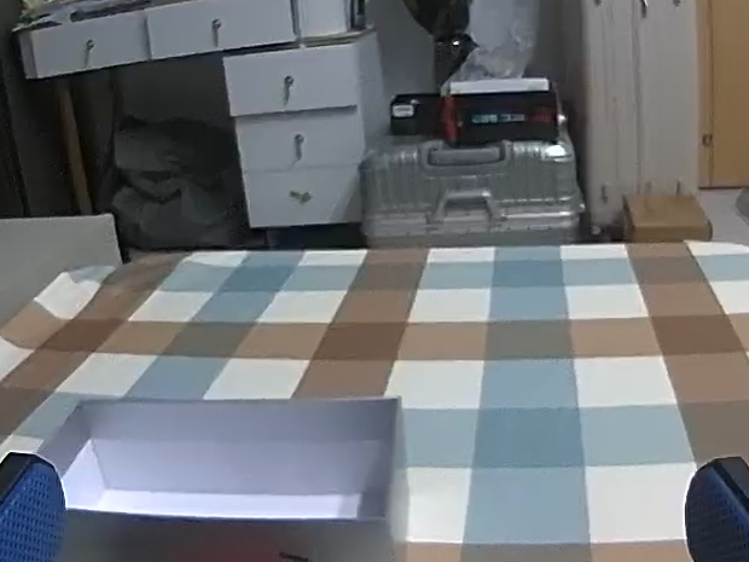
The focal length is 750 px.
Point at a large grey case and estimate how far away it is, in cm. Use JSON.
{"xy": [442, 196], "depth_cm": 159.7}
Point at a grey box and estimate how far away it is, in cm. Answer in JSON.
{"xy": [295, 550], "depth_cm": 28.7}
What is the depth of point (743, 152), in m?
2.161
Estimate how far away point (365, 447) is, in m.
0.377
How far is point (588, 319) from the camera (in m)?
0.561
